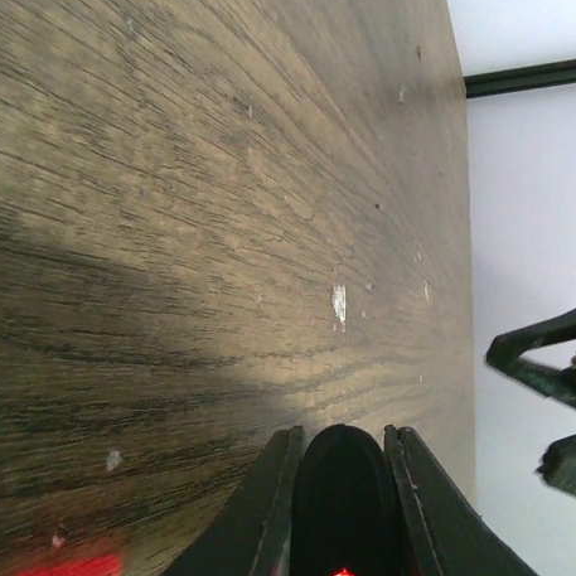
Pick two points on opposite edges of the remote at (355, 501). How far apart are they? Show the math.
Actual span ~ 1.4 cm
Endpoints: (293, 501), (398, 501)
Span in pixels = 398 - 293 = 105 px
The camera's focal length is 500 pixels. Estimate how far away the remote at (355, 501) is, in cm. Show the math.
Depth = focal length * actual span / span in pixels = 500 * 1.4 / 105 = 6.7 cm
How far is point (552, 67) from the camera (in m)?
0.84
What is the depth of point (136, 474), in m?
0.09
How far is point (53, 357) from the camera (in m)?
0.07
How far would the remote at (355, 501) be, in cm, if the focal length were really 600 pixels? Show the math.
Depth = focal length * actual span / span in pixels = 600 * 1.4 / 105 = 8.0 cm
